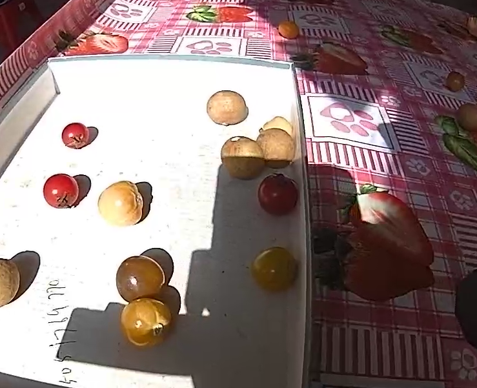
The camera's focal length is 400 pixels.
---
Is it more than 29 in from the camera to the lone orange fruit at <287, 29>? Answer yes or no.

No.

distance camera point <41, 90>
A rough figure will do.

About 12 in from the camera.

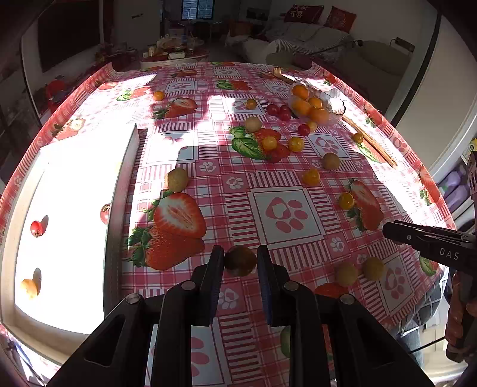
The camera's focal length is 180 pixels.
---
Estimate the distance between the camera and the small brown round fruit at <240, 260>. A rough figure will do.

Somewhere near 4 in.

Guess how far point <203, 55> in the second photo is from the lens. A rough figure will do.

The depth is 54 in.

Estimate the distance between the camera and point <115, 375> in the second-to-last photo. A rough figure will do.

Around 6 in.

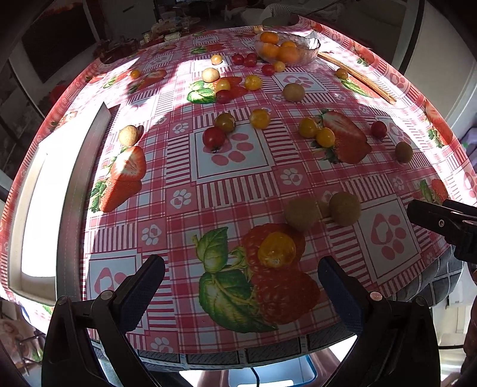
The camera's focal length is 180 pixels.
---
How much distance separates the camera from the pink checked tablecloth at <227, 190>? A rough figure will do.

About 6 in from the camera.

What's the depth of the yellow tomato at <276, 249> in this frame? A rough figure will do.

Approximately 4 in.

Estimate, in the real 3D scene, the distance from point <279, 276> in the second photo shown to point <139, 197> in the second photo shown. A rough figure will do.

Close to 7 in.

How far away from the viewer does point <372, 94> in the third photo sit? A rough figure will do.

About 9 in from the camera.

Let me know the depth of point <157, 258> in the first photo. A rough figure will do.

8 in, roughly.

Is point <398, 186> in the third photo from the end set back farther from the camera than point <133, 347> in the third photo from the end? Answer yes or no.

Yes.

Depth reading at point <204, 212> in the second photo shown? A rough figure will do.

The camera is 7 in from point <204, 212> in the second photo shown.

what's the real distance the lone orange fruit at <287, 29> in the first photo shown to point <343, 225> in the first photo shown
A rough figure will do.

Around 11 in, point to point.

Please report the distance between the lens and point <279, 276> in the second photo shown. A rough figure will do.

3 in, roughly.

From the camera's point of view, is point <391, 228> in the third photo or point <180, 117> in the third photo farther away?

Point <180, 117> in the third photo, it's more distant.

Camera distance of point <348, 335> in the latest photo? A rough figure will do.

That's 4 in.

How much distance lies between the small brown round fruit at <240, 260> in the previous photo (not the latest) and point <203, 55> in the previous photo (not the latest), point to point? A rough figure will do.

79 in or so.

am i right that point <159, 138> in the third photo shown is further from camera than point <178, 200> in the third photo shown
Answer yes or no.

Yes.

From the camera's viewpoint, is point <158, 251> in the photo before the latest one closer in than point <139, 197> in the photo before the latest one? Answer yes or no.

Yes.

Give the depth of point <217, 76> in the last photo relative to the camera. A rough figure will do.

About 9 in from the camera.

